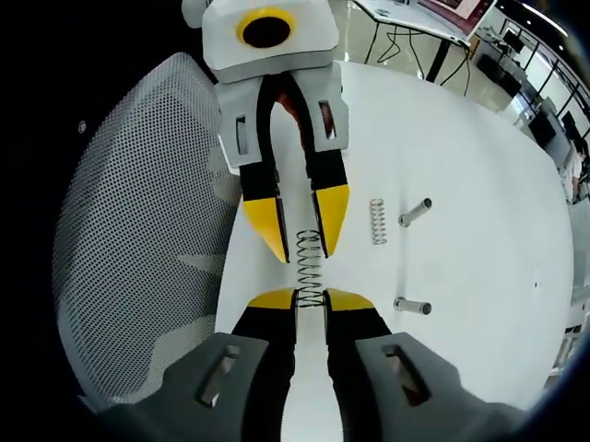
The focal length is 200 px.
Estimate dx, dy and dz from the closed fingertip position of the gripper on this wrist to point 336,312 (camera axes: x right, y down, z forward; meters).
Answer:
(0.013, -0.013, -0.040)

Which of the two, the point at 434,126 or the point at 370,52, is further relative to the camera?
the point at 370,52

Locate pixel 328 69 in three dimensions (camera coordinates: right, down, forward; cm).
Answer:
(1.6, -9.0, 9.8)

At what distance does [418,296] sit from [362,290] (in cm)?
7.5

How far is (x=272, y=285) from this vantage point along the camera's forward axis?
199 millimetres

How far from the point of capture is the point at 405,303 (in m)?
0.174

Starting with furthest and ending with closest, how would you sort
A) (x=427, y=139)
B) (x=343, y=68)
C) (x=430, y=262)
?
(x=343, y=68) > (x=427, y=139) > (x=430, y=262)

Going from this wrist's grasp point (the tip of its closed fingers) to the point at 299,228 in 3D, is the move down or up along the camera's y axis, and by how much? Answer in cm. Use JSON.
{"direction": "up", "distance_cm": 4.4}

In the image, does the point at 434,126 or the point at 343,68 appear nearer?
the point at 434,126

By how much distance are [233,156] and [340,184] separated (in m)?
0.070

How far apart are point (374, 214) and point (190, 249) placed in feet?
0.739

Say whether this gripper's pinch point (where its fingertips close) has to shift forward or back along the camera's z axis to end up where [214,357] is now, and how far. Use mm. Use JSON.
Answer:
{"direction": "back", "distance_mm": 78}

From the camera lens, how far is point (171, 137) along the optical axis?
6.32 inches

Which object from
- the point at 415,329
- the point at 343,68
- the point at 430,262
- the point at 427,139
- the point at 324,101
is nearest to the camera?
the point at 324,101

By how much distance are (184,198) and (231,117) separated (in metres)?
0.126

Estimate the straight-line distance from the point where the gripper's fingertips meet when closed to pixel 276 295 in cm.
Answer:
3.3

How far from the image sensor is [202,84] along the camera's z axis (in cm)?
17.0

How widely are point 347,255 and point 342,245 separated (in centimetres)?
1.3

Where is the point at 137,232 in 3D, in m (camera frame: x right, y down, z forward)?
(-0.158, 0.019, 0.138)

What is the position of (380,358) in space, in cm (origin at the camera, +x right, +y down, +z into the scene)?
(2.6, 4.9, 4.8)

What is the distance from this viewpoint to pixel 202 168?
20.7 centimetres

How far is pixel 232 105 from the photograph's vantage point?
10.5 centimetres

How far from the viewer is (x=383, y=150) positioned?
270mm

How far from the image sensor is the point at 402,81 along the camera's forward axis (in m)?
0.348

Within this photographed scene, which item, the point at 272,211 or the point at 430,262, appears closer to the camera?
the point at 272,211

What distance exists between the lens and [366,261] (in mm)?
208

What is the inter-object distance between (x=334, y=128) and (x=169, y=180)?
0.558ft
